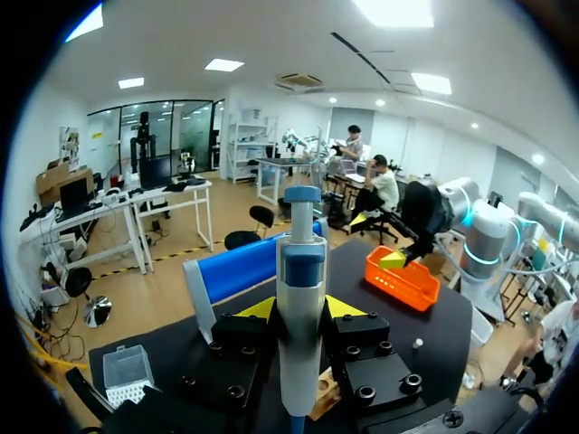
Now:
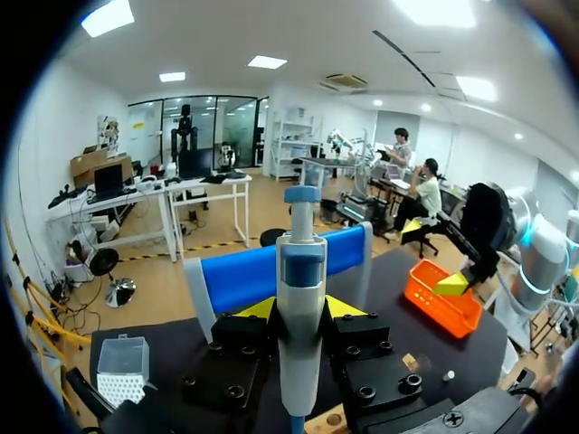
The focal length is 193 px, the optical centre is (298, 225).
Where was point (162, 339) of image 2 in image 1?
[157, 345]
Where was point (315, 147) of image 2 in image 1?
[270, 147]
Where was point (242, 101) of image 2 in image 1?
[198, 105]
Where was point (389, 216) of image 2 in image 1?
[346, 209]
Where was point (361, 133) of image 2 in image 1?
[315, 131]
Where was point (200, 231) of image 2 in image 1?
[164, 240]
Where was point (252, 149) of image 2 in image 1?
[208, 153]
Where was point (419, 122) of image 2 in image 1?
[373, 117]
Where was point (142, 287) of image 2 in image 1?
[117, 303]
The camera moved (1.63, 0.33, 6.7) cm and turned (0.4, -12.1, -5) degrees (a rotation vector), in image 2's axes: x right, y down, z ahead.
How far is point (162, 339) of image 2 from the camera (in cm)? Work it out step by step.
Match in image 1: (157, 345)
Lens distortion: too large to triangulate
Depth by eye ≈ 30.0 cm
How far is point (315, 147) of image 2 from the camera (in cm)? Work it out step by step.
Match in image 1: (270, 147)
Lens distortion: small
Without the rotation = (270, 147) rotated by (-0.4, 12.1, 5) degrees = (318, 149)
Parallax in x = 318 − 315 = 3 px, too small to triangulate
Depth by eye ≈ 494.8 cm
